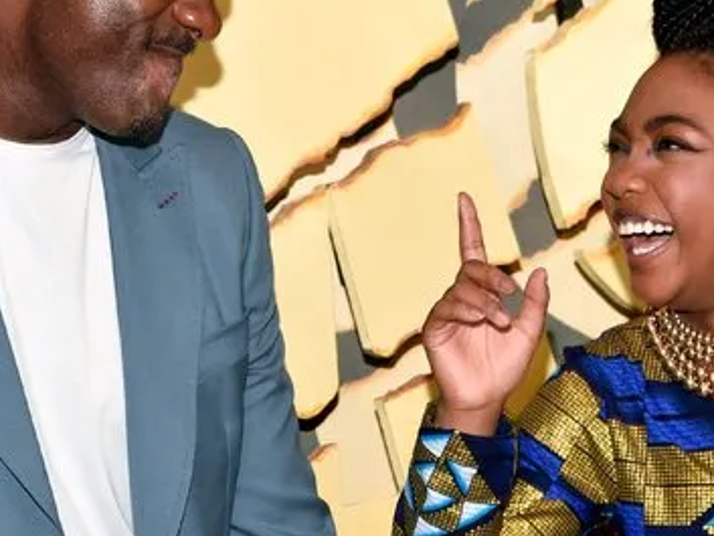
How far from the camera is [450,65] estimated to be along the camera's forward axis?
3.12 m

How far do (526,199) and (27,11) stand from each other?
1215 mm

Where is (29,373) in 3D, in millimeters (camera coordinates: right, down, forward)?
(-406, 130, 2254)

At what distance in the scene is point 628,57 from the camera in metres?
3.20

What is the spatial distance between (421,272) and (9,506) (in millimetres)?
1108

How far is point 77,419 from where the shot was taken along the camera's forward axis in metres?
2.28

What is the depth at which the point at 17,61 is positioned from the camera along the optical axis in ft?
7.34

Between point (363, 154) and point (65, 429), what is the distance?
970mm

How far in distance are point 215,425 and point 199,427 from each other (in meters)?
0.04

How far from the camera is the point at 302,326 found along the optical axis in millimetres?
3034

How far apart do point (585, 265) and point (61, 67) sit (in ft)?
4.16

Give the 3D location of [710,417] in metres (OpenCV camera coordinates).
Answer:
(0.51, 0.22, 2.62)

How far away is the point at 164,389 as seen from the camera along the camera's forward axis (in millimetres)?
2332

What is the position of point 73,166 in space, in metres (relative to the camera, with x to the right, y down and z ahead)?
(-0.37, -0.13, 2.40)

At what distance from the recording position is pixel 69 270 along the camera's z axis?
2.33 metres

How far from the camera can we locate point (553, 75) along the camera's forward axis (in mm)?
3141

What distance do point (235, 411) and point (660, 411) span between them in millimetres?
637

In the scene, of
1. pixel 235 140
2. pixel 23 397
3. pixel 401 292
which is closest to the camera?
pixel 23 397

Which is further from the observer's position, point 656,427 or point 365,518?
point 365,518

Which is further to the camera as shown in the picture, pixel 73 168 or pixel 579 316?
pixel 579 316

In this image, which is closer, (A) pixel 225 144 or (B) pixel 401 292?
(A) pixel 225 144

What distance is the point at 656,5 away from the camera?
2720 mm

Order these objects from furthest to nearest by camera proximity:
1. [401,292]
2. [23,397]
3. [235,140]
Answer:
1. [401,292]
2. [235,140]
3. [23,397]
